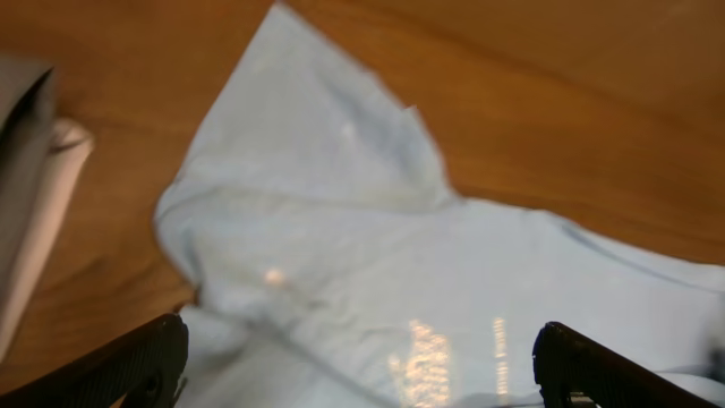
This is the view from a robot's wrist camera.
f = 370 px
Prompt: Nearer to camera: the spot at pixel (630, 54), or the spot at pixel (384, 364)?
Response: The spot at pixel (384, 364)

Prompt: Report the depth value at the spot at pixel (278, 265).
Response: Around 10.3 inches

Prompt: How far from the spot at pixel (368, 132) is the spot at pixel (161, 40)?
Response: Around 6.6 inches

Prompt: distance from camera to the spot at pixel (352, 90)?
Response: Around 12.5 inches

Prompt: I'm trying to tell which is farther from the camera, the spot at pixel (368, 132) or the spot at pixel (698, 65).
Response: The spot at pixel (698, 65)

